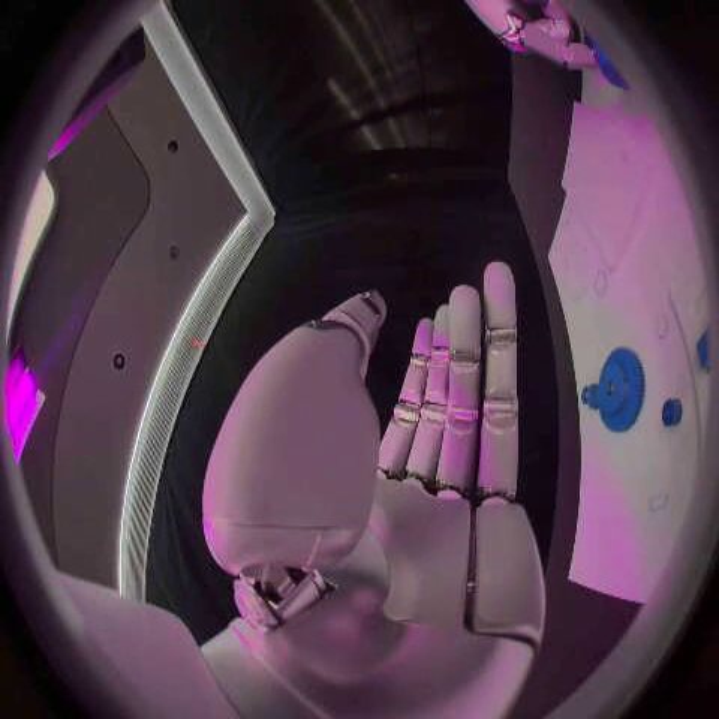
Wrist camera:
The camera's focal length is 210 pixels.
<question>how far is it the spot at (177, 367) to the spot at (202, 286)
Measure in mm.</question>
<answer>About 408 millimeters</answer>
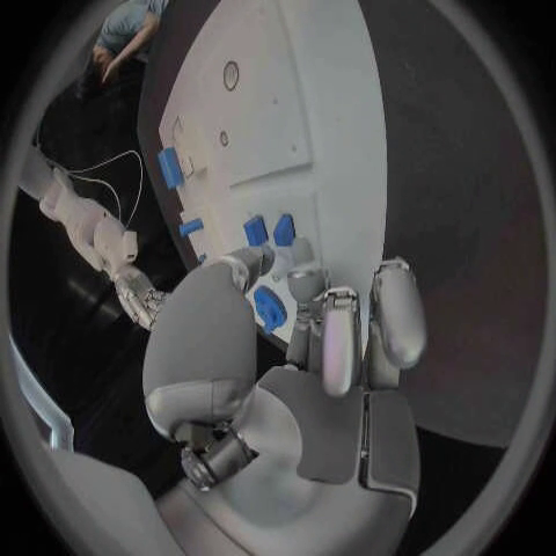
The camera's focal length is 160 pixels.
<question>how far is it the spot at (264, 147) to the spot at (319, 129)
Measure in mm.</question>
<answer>About 47 millimeters</answer>
